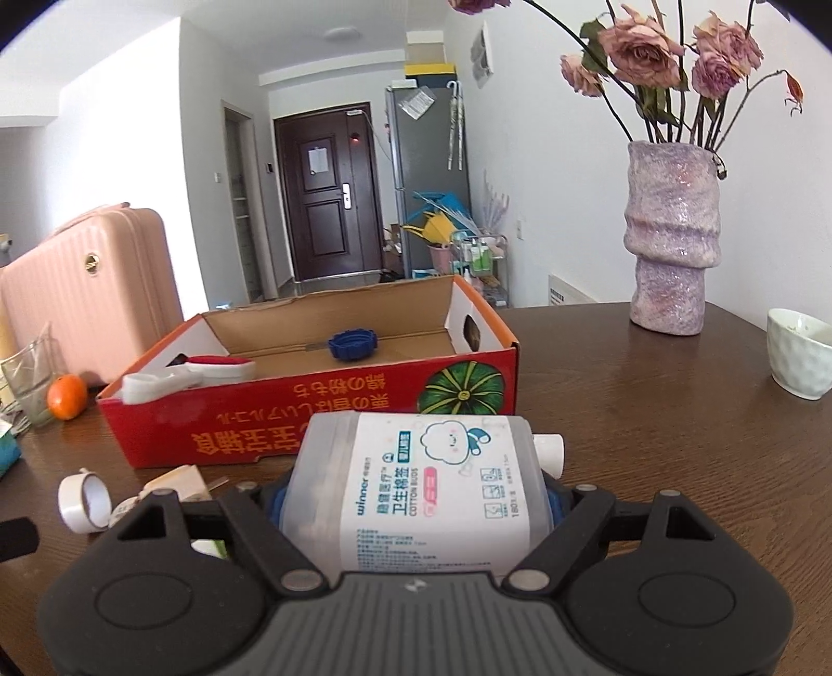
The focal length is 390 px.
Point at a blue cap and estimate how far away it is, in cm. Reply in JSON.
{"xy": [351, 346], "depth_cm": 41.4}
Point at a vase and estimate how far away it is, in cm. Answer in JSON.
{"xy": [671, 215], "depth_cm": 34.7}
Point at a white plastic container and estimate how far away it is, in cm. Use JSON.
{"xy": [385, 491], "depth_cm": 10.4}
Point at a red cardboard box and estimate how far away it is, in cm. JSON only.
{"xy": [463, 369], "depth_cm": 24.5}
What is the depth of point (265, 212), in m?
3.63
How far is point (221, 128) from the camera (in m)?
2.52
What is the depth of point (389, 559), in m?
0.09
